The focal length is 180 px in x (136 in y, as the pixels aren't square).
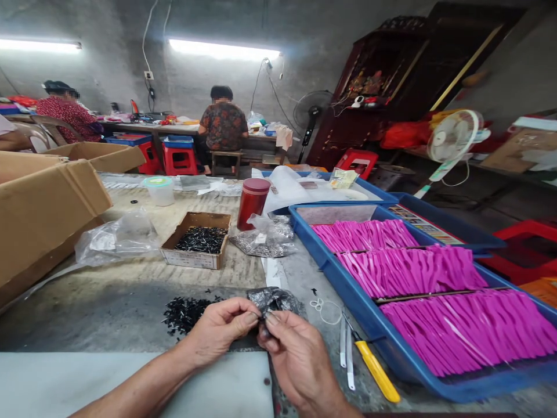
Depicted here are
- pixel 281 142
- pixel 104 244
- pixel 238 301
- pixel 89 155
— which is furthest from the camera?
pixel 281 142

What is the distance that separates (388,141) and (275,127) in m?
1.223

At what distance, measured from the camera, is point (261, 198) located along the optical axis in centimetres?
41.9

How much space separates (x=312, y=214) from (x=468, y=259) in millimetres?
309

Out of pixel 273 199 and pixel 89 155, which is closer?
pixel 273 199

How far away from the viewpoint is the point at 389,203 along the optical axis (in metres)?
0.694

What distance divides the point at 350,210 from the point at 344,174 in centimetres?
30.3

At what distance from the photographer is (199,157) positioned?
233.9 centimetres

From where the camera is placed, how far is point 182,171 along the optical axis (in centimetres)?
210.9

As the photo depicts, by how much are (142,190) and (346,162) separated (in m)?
2.351

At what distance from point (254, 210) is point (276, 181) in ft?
0.940

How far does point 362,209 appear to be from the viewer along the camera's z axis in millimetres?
611

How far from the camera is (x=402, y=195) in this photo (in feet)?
3.572

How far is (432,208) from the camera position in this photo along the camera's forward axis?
111.5cm

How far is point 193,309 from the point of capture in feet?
0.895

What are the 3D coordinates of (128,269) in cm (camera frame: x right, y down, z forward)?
(-30.5, 16.6, 31.1)

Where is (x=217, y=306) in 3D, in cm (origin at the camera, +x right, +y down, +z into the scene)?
(-7.9, 16.7, 21.8)

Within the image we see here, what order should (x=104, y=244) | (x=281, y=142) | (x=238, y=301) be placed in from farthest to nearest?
(x=281, y=142), (x=104, y=244), (x=238, y=301)

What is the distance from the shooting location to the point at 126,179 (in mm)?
624

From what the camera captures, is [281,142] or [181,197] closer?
[181,197]

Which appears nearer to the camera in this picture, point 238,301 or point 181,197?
point 238,301

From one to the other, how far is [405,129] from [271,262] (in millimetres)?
2440

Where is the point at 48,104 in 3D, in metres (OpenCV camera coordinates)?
(-1.908, -1.175, 1.151)
